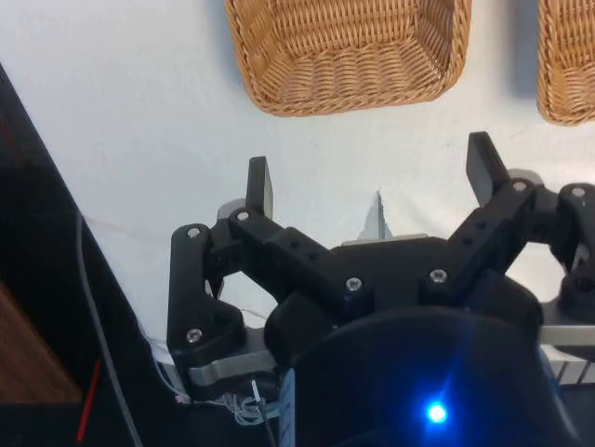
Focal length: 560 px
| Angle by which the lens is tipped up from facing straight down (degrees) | 45 degrees |
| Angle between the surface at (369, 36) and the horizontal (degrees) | 3 degrees |
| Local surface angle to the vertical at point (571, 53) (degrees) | 84 degrees |
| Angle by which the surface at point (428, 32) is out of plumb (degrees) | 23 degrees |
